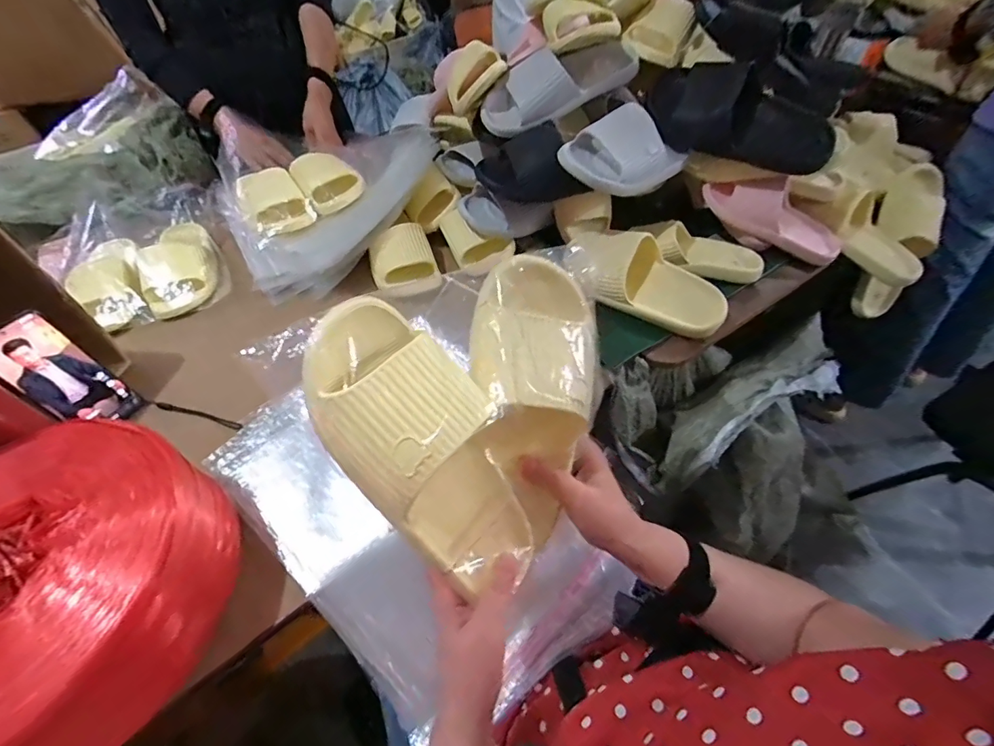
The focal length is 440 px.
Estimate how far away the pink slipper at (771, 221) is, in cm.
75.0
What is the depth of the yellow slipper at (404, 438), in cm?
31.8
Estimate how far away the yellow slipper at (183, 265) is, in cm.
77.5
